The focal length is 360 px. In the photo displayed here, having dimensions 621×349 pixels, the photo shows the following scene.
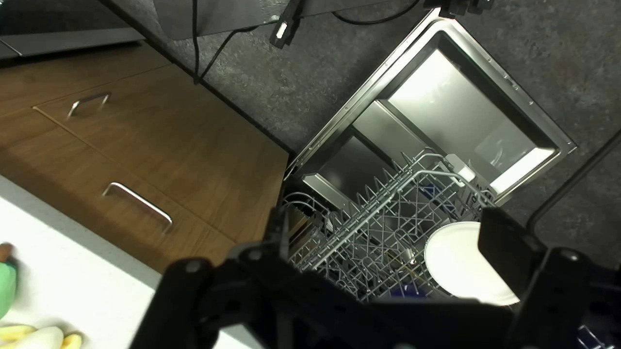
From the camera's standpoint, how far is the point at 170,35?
463mm

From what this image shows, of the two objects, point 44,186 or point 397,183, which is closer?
point 44,186

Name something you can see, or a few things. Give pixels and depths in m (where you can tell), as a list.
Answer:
- blue cup (408, 291)
- dishwasher door (465, 111): 1.029 m

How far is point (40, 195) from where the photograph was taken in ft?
1.509

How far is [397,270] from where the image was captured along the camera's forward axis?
0.780 metres

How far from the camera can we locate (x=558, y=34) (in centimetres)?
112.1

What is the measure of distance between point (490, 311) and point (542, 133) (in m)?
1.128

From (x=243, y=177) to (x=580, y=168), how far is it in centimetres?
122.7

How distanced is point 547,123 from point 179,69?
1.106m

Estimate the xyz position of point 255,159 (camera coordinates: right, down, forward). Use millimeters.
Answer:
(-158, -45, 1003)

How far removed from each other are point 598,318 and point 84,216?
0.544 meters

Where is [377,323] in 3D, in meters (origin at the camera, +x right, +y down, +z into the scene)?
(0.014, 0.032, 0.077)

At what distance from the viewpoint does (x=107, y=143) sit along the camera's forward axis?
0.626 m

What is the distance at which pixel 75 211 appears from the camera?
18.83 inches

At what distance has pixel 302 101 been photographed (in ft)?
4.148

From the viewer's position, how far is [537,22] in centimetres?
110.9

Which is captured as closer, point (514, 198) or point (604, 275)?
point (604, 275)

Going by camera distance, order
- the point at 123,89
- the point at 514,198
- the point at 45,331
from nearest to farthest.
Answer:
the point at 45,331
the point at 123,89
the point at 514,198
